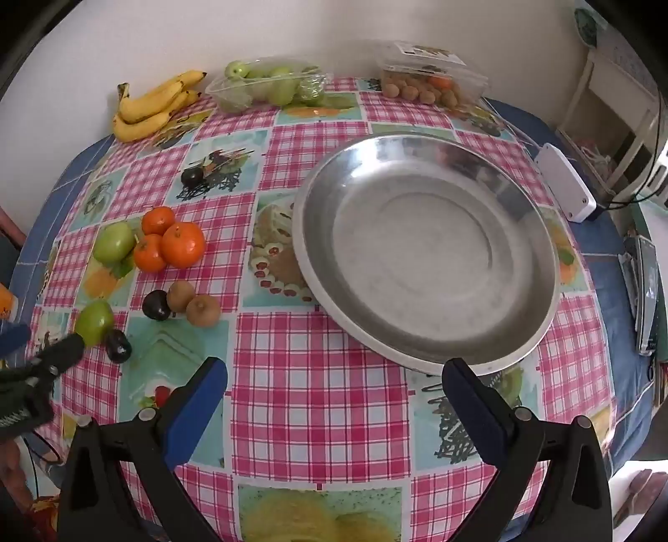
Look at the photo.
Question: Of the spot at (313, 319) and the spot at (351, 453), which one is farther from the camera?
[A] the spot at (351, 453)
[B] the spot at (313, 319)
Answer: [B]

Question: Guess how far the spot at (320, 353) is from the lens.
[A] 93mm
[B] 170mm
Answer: [B]

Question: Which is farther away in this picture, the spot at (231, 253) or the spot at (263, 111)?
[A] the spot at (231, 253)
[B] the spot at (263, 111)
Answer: [B]

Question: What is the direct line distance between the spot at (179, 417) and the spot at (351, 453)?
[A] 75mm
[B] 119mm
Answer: [B]

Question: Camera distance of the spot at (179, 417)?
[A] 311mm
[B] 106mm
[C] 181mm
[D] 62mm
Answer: [D]

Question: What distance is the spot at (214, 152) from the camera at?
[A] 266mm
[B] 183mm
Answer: [A]

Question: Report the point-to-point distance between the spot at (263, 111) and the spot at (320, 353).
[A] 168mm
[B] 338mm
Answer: [B]

